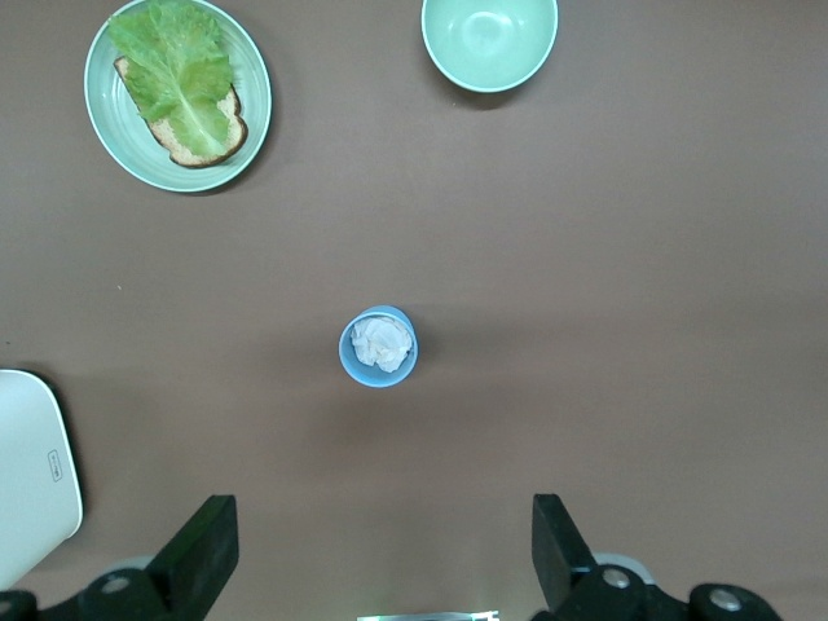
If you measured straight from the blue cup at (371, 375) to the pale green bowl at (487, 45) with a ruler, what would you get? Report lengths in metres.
Looks like 0.374 metres.

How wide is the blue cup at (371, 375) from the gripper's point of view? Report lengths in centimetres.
roughly 8.5 centimetres

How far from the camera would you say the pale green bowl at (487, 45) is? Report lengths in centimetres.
Roughly 53.1 centimetres.

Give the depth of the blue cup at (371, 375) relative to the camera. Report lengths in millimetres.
That's 542 millimetres.

